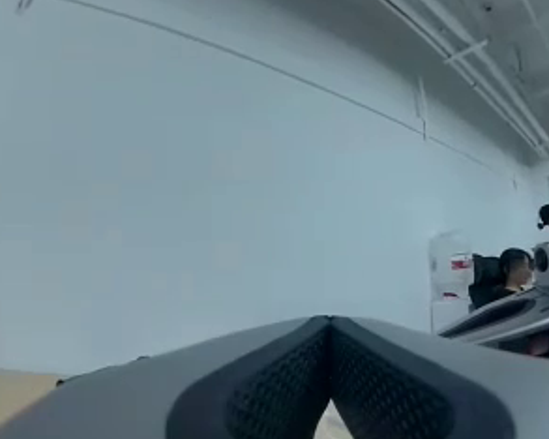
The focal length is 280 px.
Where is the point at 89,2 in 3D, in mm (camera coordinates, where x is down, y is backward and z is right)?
(-910, -970, -878)

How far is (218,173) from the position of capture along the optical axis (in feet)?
4.008

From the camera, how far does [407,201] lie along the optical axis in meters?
1.840

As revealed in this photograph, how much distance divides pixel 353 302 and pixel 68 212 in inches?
53.37

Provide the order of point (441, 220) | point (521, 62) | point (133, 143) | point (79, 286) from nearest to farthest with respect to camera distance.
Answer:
point (79, 286)
point (133, 143)
point (441, 220)
point (521, 62)

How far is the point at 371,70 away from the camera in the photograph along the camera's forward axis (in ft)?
6.095

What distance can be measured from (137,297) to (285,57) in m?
1.404

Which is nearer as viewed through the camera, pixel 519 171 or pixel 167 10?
pixel 167 10

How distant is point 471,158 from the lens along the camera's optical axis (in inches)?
99.66

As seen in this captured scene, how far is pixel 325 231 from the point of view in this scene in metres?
1.458

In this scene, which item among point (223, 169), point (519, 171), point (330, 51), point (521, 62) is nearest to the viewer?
point (223, 169)

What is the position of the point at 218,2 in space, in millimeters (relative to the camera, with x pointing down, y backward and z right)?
(-1158, -1295, -355)

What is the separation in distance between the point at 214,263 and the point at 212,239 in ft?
0.323

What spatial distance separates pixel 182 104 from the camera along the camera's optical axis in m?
1.167

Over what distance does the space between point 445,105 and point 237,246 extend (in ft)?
8.393

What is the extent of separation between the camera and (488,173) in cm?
274.0

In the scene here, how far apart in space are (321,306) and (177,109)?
3.716ft

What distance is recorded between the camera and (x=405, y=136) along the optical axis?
194.9 centimetres

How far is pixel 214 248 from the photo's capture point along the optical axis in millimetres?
1181

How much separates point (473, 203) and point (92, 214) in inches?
117.49

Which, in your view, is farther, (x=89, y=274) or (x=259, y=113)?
(x=259, y=113)

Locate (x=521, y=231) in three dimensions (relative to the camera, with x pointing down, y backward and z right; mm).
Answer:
(296, -3184, 3544)
